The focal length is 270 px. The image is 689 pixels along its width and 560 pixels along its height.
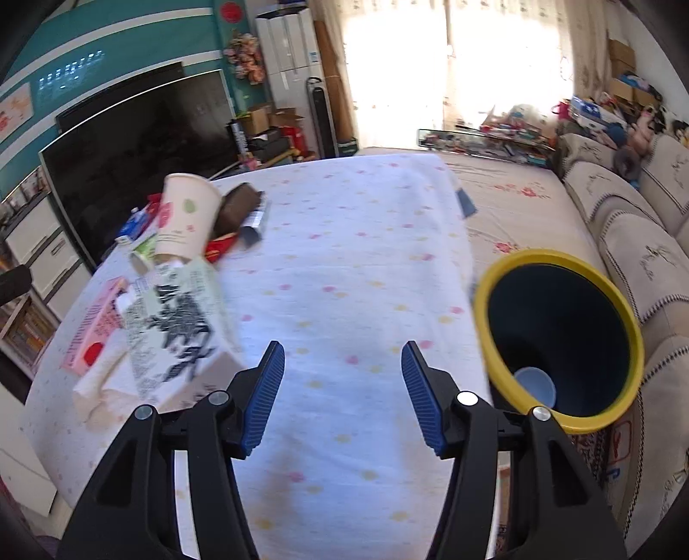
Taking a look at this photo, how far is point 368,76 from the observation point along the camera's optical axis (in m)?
2.072

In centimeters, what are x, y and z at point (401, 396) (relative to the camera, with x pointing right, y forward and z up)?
(3.5, 14.5, -6.8)

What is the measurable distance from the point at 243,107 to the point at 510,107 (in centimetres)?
252.1

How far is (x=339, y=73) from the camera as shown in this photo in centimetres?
212.8

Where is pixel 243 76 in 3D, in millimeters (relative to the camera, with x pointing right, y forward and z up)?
(-883, 1707, 1829)

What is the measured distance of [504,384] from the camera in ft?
0.571

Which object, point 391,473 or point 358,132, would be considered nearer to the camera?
point 391,473

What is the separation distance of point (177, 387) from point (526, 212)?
158.2cm

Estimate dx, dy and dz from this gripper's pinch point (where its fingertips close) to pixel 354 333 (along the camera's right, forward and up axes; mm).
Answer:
(8, 54, 0)

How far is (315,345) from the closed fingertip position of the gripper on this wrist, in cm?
5.6

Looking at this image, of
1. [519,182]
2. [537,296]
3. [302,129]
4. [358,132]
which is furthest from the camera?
[358,132]

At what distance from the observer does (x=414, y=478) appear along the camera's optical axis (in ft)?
0.353

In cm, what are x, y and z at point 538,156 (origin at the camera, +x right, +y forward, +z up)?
(165.7, 159.3, 105.9)

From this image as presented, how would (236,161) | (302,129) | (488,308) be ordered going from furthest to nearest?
(302,129) > (236,161) > (488,308)

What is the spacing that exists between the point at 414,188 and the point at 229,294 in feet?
0.834

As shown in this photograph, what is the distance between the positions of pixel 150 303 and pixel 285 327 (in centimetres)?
11.3

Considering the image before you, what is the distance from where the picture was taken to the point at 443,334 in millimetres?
170

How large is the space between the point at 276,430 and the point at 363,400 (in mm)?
56

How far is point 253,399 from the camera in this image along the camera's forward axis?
0.251 ft

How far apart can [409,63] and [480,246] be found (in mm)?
2112

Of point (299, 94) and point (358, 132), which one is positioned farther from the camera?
point (358, 132)

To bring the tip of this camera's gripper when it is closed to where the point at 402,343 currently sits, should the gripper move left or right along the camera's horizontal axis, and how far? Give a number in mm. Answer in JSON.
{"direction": "right", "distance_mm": 40}

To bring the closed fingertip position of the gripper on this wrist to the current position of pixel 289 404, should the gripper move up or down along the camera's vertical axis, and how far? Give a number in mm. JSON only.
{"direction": "down", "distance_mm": 40}

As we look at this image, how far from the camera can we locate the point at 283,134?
6.546 ft

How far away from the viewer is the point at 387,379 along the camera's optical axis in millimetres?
155

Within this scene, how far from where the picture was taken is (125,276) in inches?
11.94

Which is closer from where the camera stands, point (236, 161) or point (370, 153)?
point (236, 161)
